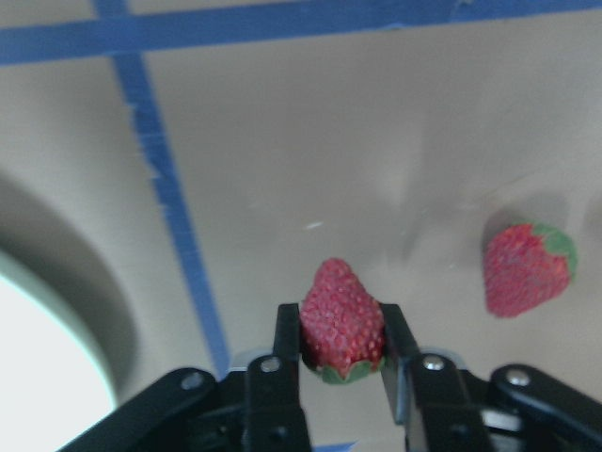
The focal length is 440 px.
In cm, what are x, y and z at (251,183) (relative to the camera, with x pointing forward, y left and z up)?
(17.6, 2.3, 1.7)

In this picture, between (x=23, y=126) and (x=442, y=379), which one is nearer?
(x=442, y=379)

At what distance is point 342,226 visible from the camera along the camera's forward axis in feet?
0.62

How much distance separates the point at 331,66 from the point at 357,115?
0.80 inches

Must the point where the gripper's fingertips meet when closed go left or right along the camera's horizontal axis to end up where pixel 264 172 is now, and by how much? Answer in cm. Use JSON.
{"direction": "left", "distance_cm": 2.9}

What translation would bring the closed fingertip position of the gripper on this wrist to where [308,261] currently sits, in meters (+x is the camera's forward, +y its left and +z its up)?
(0.039, 0.011, 0.022)

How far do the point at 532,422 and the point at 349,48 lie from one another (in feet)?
0.40

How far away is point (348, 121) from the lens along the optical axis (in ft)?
0.53

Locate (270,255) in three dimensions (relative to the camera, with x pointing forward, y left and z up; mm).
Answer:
(196, 17, -14)

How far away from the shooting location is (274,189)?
178 mm

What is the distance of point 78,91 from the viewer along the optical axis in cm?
15.5

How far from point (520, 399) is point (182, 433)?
0.08 metres

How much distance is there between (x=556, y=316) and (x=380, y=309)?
121mm

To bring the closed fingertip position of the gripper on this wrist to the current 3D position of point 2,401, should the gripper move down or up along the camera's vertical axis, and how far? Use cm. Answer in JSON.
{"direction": "down", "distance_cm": 4.8}

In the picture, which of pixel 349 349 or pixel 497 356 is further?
pixel 497 356

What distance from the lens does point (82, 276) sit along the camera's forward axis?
200mm

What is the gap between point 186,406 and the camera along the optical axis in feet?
0.32

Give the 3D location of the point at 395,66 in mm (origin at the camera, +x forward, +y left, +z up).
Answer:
(152, -30, 55)

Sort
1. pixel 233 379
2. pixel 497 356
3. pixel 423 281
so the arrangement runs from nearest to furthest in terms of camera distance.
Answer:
pixel 233 379 → pixel 423 281 → pixel 497 356

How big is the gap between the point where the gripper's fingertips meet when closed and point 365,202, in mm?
54

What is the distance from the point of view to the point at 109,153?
0.17 m

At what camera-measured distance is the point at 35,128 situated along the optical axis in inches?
6.37

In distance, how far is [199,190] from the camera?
0.18 metres

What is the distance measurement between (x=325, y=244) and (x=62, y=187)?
4.32 inches

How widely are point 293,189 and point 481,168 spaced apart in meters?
0.07

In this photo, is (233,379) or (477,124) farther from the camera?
(477,124)

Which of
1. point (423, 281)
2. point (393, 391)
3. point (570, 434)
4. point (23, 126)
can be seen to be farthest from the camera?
point (423, 281)
